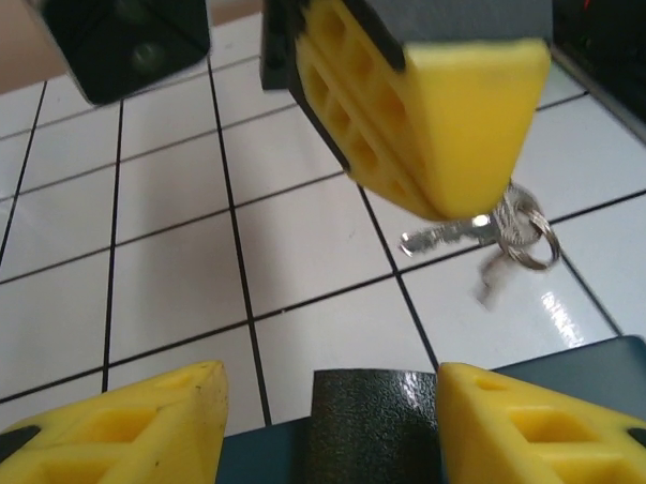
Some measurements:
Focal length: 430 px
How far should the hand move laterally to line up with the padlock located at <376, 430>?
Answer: Right by 1.1 cm
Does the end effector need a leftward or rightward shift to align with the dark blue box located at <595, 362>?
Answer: Right
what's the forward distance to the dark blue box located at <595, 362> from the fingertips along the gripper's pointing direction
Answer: 1.3 cm
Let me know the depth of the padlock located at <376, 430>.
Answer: 9.9 cm
